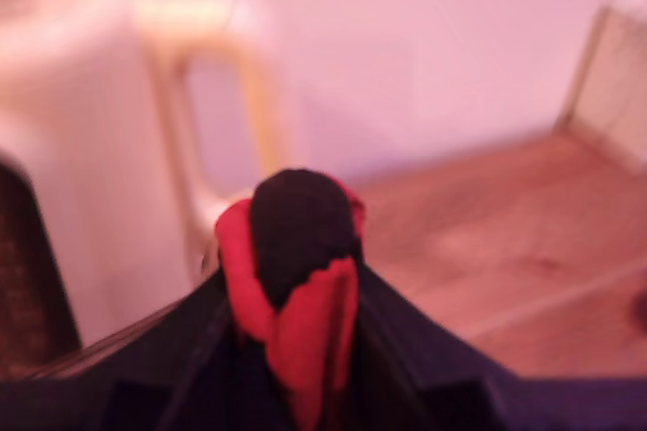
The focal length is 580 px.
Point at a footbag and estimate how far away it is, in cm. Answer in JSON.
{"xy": [293, 269], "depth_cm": 9.5}
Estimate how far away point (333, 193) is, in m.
0.106
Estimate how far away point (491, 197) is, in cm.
55.3
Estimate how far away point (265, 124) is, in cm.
30.2
